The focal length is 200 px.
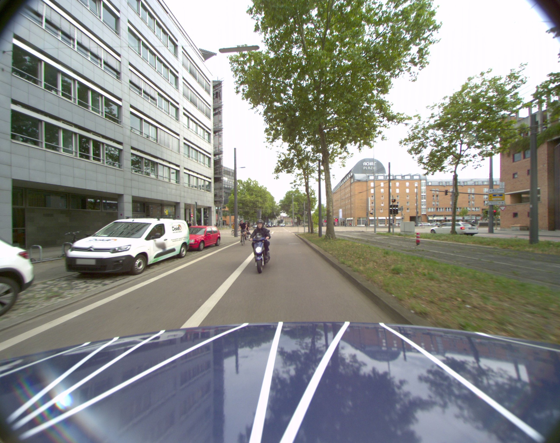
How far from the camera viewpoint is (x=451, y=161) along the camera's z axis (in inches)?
744

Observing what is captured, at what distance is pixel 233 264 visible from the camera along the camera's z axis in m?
8.11

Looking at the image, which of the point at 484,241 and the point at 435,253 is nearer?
the point at 435,253

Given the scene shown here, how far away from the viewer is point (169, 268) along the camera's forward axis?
25.6ft

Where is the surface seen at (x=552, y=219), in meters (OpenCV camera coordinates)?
(38.77, -0.61, 28.13)

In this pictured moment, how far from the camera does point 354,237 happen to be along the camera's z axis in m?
21.6

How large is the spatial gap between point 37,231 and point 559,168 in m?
54.3

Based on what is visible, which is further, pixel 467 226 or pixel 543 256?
pixel 467 226

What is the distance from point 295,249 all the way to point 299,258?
298 cm

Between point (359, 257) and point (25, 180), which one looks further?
point (25, 180)

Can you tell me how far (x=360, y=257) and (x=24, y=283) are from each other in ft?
29.2

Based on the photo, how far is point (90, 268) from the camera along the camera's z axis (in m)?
5.32

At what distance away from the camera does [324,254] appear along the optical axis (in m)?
8.91

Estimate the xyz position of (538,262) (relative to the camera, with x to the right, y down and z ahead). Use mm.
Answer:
(9783, 1464, 7469)

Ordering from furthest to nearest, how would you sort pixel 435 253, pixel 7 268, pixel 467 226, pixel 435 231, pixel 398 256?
pixel 435 231 > pixel 467 226 > pixel 435 253 > pixel 398 256 > pixel 7 268

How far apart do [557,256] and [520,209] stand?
3604 cm

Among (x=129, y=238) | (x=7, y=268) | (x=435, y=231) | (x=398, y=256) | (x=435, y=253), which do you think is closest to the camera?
(x=7, y=268)

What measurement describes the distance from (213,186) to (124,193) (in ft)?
41.1

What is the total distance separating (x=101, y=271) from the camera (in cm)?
534

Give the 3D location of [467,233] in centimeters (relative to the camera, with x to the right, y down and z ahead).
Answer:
(1816, 100, 1917)

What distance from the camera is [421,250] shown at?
11.0 metres

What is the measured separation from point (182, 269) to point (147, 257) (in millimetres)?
1342

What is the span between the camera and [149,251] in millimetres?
6748
